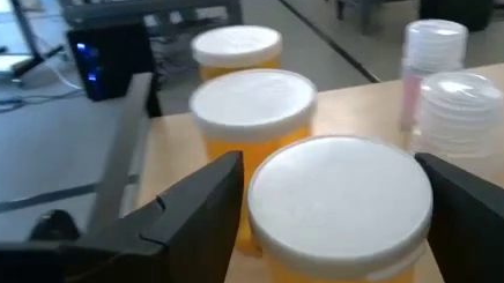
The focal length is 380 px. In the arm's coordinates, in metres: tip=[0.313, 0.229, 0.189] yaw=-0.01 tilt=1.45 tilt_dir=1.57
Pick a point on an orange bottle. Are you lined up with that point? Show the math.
Orange bottle: pixel (336, 224)
Spot straight below the gripper: (336, 171)
Error right in the image ≈ -0.002 m
Error up in the image ≈ -0.028 m
Image right, in the arm's axes = (cos(yaw), sin(yaw)) = (cos(-0.01), sin(-0.01)) = (1.000, -0.010)
Image up, in the arm's axes = (-sin(yaw), cos(yaw)) = (0.010, 1.000)
Move = error right × image right + error up × image up = -0.002 × (1.000, -0.010) + (-0.028) × (0.010, 1.000) = (-0.002, -0.028) m
Goal = tip + move = (0.313, 0.229) + (-0.002, -0.028) = (0.311, 0.201) m
Distance to move = √((-0.002)² + (-0.028)²) = 0.028 m
Lined up (within 0.02 m)? 0.028 ≥ 0.02, so no
